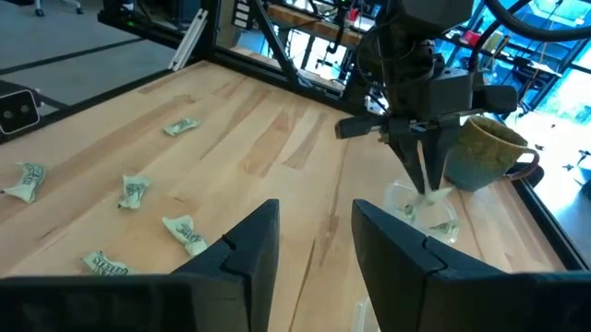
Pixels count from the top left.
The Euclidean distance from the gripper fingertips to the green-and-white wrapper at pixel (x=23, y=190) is 31.7 cm.
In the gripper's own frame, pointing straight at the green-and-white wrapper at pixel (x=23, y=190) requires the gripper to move down.
